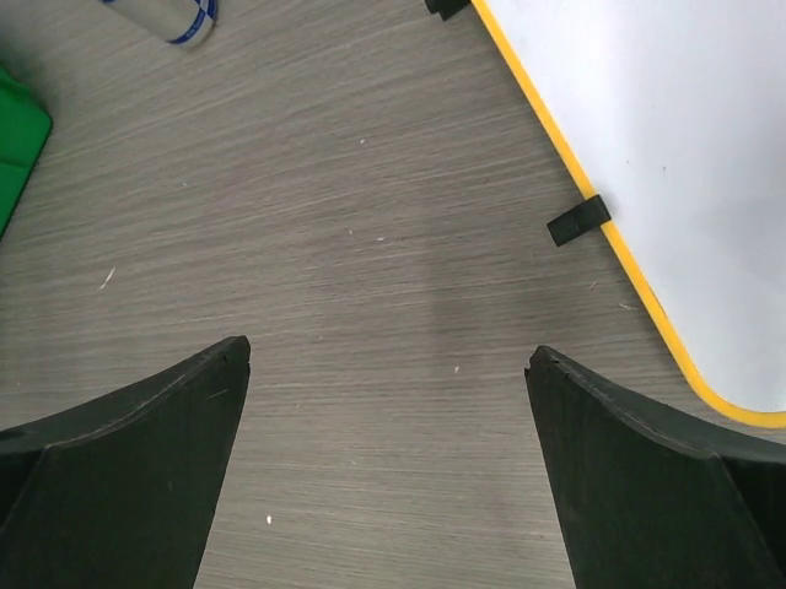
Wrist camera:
Gripper yanks the small black clip seen at [587, 215] sideways, camera view: which way does it go, left or right?
=> left
Would the whiteboard seen at [658, 95] be right of centre in a horizontally flipped copy of this image?
=> no
If a tool sits on the right side of the small black clip seen at [587, 215] in the camera's view and pushes it sideways, will the small black clip seen at [587, 215] move away from the gripper?
=> no
Is a small rightward camera yaw a good way to centre the green tray seen at [26, 123]?
=> no
